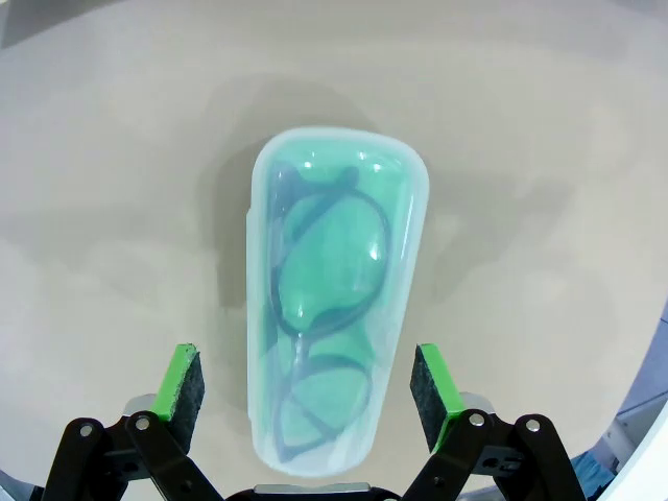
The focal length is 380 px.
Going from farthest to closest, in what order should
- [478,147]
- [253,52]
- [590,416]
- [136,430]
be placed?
[590,416] > [478,147] > [253,52] > [136,430]

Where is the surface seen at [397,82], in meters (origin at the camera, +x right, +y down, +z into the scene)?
(0.024, -0.067, 0.133)

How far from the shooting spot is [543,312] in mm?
184

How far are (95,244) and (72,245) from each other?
14mm

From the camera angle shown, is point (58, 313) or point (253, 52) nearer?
point (253, 52)

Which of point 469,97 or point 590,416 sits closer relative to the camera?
point 469,97

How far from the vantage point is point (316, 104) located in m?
0.135

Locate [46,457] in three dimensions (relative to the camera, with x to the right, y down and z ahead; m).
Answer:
(-0.237, 0.164, 0.213)

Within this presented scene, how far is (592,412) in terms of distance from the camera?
9.18 inches

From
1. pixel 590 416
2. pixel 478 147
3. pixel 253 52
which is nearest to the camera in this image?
pixel 253 52

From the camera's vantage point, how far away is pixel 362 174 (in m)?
0.136

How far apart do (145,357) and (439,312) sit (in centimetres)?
15.1

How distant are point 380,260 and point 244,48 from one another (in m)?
0.098

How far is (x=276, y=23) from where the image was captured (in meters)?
0.121

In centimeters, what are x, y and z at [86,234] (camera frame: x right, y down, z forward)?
(-11.3, -1.1, 14.6)

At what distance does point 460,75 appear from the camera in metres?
0.133

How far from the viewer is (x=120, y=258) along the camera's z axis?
0.153m

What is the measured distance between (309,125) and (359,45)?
0.037m

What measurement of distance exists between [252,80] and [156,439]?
0.404 ft

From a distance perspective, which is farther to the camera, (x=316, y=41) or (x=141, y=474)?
(x=316, y=41)

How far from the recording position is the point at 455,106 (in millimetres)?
138

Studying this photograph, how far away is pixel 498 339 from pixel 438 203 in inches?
3.42

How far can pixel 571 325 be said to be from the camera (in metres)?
0.190
